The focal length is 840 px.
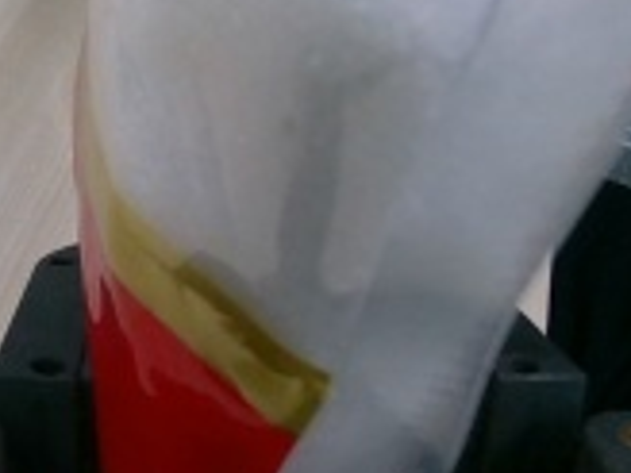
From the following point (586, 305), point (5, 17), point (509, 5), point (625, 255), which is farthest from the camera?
point (625, 255)

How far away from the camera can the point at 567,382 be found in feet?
0.28

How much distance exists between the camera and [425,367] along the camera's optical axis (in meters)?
0.08

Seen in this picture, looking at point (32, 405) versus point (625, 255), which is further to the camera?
point (625, 255)

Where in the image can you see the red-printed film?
(194,428)

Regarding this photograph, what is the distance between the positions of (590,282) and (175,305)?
33.2 centimetres

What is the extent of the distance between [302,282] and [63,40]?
229mm

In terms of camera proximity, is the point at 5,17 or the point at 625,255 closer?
the point at 5,17

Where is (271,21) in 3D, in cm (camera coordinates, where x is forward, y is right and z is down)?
(6.7, -0.4, -1.7)

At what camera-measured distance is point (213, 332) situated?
0.248 ft

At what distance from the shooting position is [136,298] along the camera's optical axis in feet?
0.26

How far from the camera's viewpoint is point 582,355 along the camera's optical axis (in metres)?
0.35

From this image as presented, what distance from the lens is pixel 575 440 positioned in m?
0.08

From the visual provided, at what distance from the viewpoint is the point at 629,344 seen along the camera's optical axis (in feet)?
1.19

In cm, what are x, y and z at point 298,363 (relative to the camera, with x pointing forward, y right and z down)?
(7.6, -0.2, 1.2)

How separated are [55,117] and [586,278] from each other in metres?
0.24

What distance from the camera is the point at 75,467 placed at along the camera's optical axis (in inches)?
3.09
